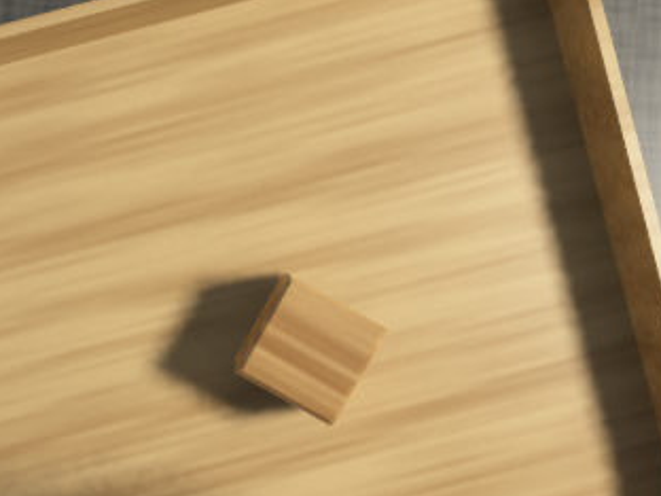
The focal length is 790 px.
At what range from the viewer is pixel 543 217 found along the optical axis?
0.17m

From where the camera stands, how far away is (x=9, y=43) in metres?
0.15

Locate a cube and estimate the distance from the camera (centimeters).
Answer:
[308,348], 14.7 centimeters

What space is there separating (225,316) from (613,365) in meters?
0.08

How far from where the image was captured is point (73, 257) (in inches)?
6.40

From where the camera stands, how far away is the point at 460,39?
17.3cm

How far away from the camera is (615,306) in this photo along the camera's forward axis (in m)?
0.18

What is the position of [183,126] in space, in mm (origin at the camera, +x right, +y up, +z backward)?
(-32, 26, -166)

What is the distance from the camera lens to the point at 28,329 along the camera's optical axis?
0.16 m

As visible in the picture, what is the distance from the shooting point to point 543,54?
0.575 ft

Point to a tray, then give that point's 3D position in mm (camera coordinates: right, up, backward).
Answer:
(140, 236), at (-41, 2, -164)

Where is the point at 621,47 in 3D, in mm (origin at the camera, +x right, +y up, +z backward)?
(63, 44, -183)

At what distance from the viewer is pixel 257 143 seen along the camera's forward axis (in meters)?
0.17
